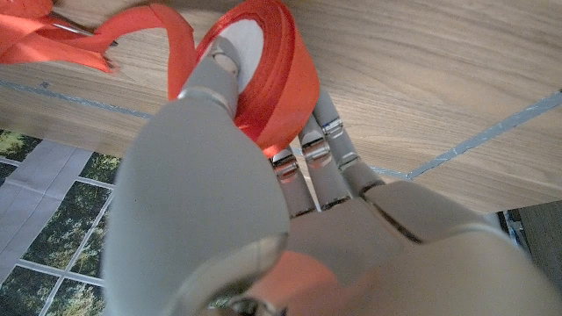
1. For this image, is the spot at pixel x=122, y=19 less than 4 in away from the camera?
no
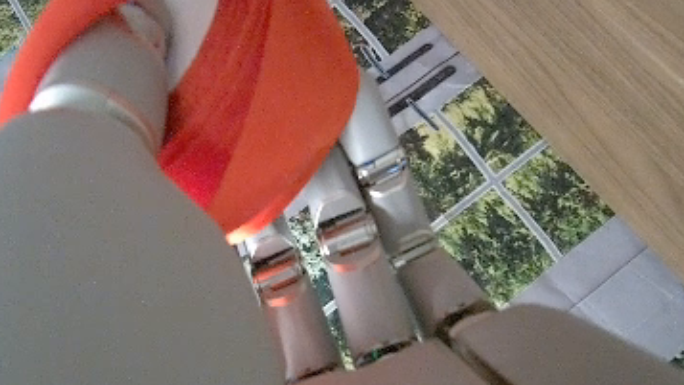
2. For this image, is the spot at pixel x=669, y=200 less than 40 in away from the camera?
yes
